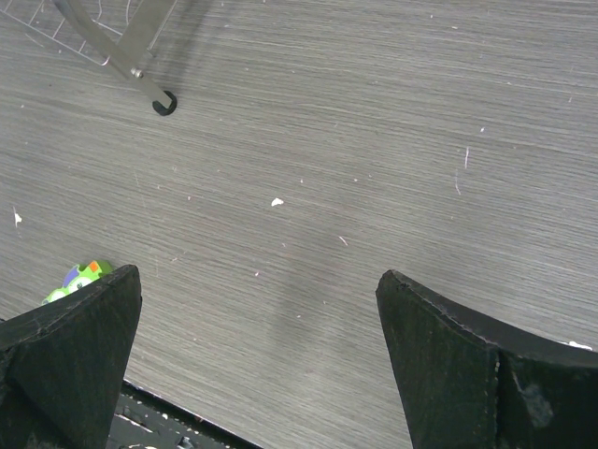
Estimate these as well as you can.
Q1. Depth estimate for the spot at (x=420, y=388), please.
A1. Measured from the camera, the spot at (x=420, y=388) is 11.2 centimeters away.

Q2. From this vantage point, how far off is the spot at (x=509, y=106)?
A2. The spot at (x=509, y=106) lies at roughly 32.3 centimeters from the camera.

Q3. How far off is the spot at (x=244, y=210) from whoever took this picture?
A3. From the viewpoint of this photo, the spot at (x=244, y=210) is 35.0 centimeters away.

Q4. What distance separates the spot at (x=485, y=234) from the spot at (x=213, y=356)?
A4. distance from the spot at (x=485, y=234) to the spot at (x=213, y=356) is roughly 23.5 centimeters

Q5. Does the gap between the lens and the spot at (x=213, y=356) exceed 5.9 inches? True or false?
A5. true

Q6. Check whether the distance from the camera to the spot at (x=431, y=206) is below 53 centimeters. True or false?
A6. true

